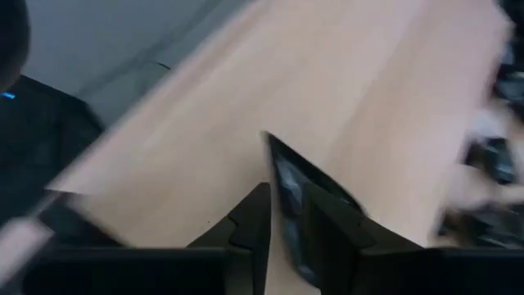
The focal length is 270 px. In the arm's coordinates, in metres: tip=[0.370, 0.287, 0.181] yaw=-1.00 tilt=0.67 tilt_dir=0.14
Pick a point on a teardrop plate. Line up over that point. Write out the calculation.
Teardrop plate: at (288, 204)
Going straight down, the gripper lands at: (274, 199)
Offset right in the picture: about 0.007 m
Offset up in the picture: about -0.002 m
Picture right, in the arm's axes = (cos(yaw), sin(yaw)) = (cos(-1.00), sin(-1.00)) = (0.540, -0.841)
Picture up, in the arm's axes = (-sin(yaw), cos(yaw)) = (0.841, 0.540)
Move = offset right * picture right + offset up * picture up = 0.007 * (0.540, -0.841) + (-0.002) * (0.841, 0.540) = (0.002, -0.007) m
Goal = tip + move = (0.370, 0.287) + (0.002, -0.007) = (0.372, 0.280) m
Distance to move = sqrt(0.002^2 + (-0.007)^2) = 0.007 m
Lined up before moving (within 0.02 m)? 0.007 < 0.02, so yes
